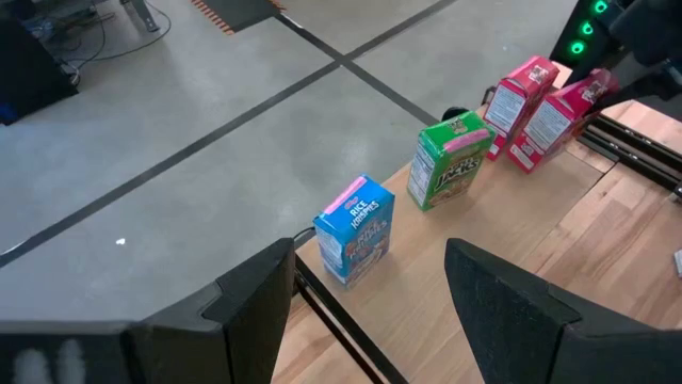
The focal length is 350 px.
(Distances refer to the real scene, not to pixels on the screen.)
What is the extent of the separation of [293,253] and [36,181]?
238.7 centimetres

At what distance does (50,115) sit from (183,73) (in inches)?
33.00

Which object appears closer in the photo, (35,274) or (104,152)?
(35,274)

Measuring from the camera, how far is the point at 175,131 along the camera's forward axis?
2.004 meters

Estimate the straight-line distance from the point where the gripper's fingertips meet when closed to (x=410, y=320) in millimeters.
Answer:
308

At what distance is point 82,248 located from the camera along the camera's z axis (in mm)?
1605

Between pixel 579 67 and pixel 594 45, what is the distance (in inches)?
1.14

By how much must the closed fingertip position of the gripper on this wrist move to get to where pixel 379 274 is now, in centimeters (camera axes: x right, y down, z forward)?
(3.4, 7.7, 30.5)

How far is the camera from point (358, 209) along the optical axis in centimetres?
32.2

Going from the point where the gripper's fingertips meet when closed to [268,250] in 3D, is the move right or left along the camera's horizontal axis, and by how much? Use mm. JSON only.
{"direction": "left", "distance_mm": 31}

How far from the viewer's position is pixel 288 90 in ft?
7.086

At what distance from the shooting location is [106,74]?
91.81 inches

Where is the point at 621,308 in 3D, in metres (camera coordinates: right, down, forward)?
(0.424, 0.174, 0.519)

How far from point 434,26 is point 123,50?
2264 millimetres

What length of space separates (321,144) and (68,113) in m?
1.626

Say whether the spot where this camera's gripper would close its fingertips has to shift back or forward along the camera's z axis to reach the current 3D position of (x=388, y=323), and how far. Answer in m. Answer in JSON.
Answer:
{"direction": "forward", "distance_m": 0.274}

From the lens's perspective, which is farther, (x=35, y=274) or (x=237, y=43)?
(x=237, y=43)

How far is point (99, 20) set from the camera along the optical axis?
8.889ft

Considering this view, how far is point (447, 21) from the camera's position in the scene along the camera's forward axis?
251.8 centimetres

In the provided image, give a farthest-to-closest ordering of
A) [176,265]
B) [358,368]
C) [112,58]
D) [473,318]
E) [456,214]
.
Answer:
[112,58] → [176,265] → [358,368] → [456,214] → [473,318]

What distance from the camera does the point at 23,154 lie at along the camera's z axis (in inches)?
76.90

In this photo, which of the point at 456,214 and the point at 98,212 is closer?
the point at 456,214

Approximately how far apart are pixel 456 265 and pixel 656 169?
78.0cm

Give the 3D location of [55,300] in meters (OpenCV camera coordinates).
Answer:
(-1.240, 0.455, 1.471)

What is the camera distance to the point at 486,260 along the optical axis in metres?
0.087

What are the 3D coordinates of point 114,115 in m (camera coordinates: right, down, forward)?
(-1.406, -0.485, 2.100)

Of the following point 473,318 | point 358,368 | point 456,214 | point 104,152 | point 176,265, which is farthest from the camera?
point 104,152
